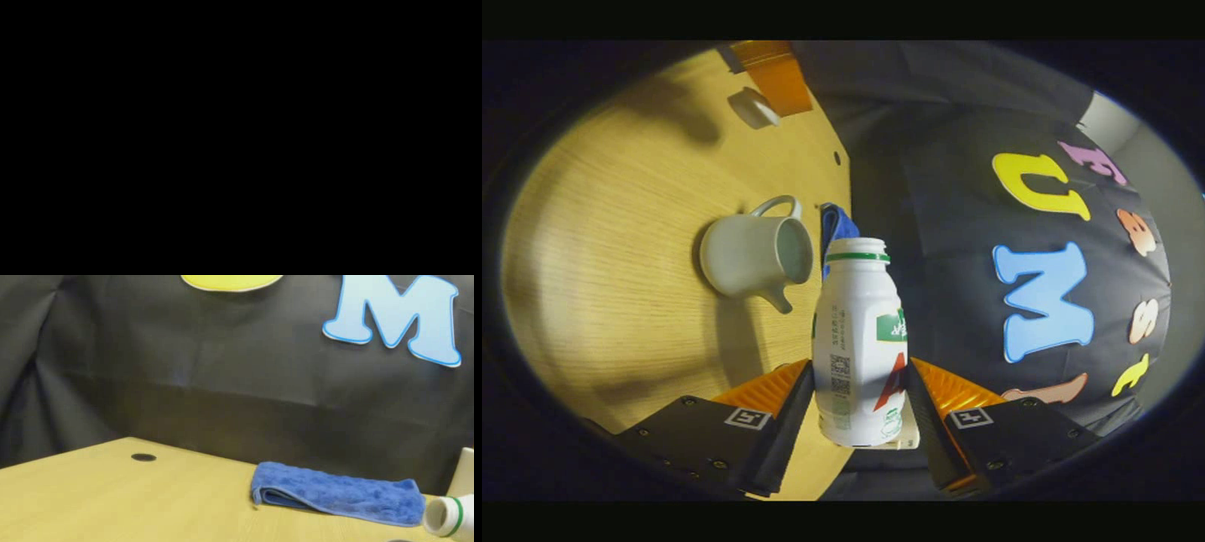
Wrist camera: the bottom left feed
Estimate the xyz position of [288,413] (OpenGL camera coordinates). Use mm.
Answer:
(127, -14, -655)

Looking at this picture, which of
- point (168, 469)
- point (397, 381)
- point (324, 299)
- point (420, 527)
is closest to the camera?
point (420, 527)

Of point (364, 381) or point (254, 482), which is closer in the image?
point (254, 482)

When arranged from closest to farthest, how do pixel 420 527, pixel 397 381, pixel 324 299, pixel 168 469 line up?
1. pixel 420 527
2. pixel 168 469
3. pixel 397 381
4. pixel 324 299

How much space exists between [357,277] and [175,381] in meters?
0.613

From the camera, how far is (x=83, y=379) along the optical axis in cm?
72.5

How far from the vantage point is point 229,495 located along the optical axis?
1.472ft

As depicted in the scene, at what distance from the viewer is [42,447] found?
27.50 inches

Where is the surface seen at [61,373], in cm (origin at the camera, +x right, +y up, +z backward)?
(-56.3, 14.6, -71.5)

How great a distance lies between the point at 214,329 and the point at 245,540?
58.8cm

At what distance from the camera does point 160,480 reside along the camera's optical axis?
47.1 cm

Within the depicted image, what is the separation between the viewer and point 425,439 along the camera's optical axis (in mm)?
571

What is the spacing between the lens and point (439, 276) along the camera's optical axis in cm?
55.3

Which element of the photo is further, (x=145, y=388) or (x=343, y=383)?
(x=145, y=388)

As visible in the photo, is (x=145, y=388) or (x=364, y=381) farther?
(x=145, y=388)

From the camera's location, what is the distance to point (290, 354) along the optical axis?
658mm

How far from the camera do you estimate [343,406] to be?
625mm

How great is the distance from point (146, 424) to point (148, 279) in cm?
49.7

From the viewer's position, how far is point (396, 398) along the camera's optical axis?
0.592m

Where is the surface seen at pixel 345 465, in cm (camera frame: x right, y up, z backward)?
(27.7, -16.4, -62.5)

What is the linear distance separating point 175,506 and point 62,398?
61.4 cm

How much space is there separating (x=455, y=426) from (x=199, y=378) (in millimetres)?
722

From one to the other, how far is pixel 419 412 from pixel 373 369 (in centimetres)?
17.9
